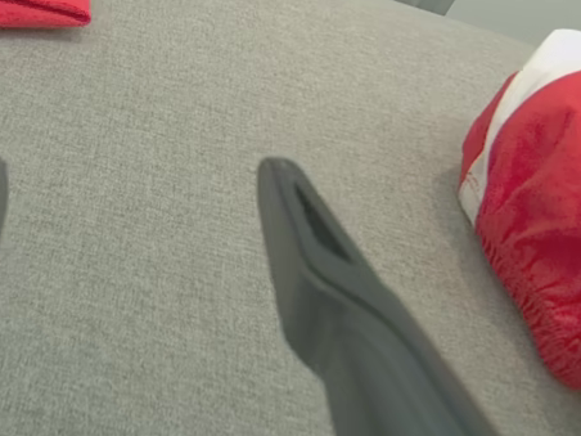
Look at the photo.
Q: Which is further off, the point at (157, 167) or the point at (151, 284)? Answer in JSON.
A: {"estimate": "point at (157, 167)"}
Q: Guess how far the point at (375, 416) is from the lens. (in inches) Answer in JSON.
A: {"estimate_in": 2.9}
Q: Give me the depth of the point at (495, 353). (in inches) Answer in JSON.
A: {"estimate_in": 10.5}
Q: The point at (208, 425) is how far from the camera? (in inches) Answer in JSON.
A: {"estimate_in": 7.8}
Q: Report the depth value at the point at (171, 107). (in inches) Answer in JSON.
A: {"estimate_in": 11.1}
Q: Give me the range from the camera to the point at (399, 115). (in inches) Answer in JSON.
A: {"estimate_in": 14.0}
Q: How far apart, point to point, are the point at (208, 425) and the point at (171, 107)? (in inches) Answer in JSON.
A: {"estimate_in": 5.6}
